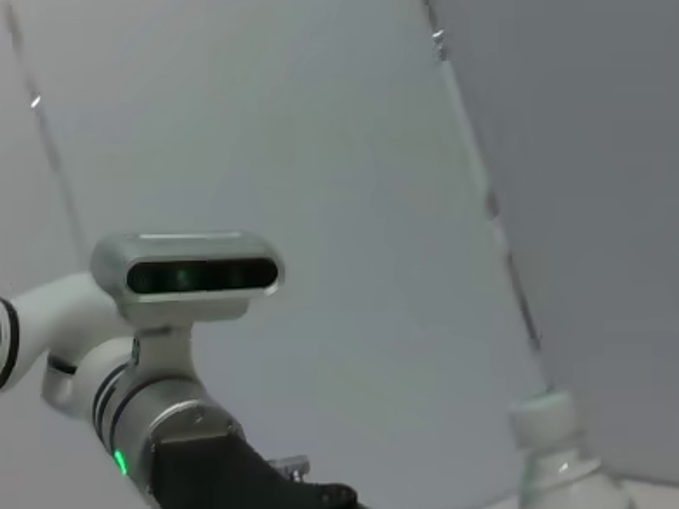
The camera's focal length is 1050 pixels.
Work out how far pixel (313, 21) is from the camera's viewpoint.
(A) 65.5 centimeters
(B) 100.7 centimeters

B

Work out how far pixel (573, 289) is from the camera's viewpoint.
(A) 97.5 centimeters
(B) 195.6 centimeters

A

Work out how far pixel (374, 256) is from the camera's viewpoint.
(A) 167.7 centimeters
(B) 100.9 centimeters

B

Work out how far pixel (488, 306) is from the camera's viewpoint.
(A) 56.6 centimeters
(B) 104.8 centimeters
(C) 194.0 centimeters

B

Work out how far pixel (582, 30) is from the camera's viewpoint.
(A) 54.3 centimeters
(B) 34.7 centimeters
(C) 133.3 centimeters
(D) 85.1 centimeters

D

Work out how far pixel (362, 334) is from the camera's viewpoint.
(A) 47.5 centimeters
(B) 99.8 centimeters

B

